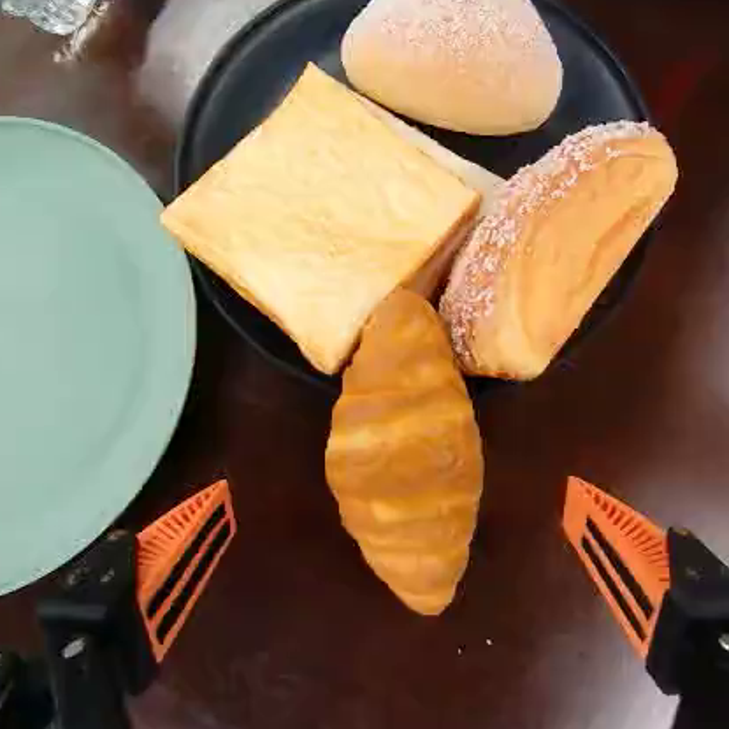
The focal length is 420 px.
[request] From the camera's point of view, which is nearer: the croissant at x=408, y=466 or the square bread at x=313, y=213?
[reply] the croissant
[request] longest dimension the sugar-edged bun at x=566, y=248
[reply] 132 millimetres
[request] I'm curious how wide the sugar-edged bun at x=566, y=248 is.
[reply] 61 millimetres
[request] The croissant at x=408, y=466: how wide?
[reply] 65 millimetres
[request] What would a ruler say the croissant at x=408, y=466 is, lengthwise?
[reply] 140 millimetres
